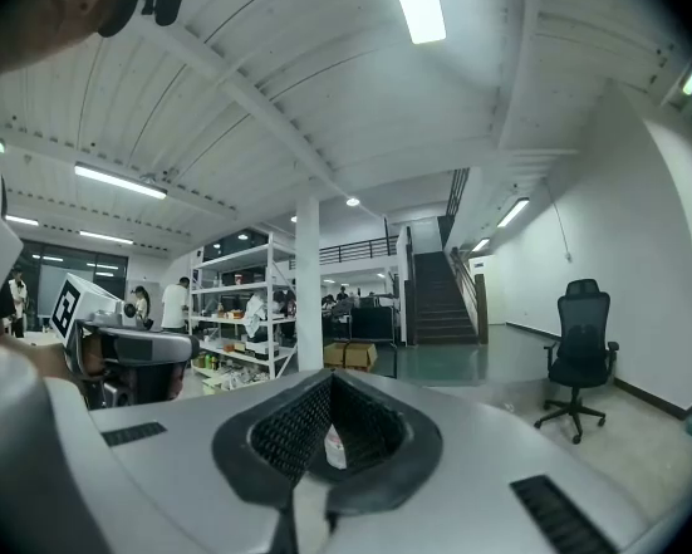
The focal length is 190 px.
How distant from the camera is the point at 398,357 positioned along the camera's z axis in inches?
111.18

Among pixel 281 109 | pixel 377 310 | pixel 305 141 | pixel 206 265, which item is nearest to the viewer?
pixel 281 109

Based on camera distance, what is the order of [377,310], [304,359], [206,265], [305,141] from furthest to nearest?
[377,310] > [206,265] > [304,359] > [305,141]

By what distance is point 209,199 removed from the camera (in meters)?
2.517

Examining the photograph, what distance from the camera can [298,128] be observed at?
1581 mm

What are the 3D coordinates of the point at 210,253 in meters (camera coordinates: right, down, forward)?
(-4.456, -0.798, 5.371)

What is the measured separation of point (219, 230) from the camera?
10.819 feet

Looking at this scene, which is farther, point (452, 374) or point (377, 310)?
point (377, 310)

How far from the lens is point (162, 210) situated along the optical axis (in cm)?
248.0

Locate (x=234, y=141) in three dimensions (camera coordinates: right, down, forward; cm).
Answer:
(-117.5, -146.2, 157.9)

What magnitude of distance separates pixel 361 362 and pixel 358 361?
35 millimetres

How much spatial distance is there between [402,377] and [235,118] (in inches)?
128.24

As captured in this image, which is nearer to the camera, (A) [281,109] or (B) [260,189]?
(A) [281,109]

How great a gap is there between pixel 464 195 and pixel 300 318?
3717 millimetres

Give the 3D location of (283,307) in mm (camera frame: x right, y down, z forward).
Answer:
(-807, 391, 2344)

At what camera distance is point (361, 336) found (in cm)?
354.1

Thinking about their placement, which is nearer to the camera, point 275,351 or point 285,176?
point 275,351

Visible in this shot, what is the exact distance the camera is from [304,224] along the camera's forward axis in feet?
7.888

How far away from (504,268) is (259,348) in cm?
579.5

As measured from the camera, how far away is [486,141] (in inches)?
63.35

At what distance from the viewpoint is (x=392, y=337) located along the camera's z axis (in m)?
3.289

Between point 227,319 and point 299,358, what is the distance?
1.064 meters

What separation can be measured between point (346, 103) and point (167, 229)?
444.8 cm
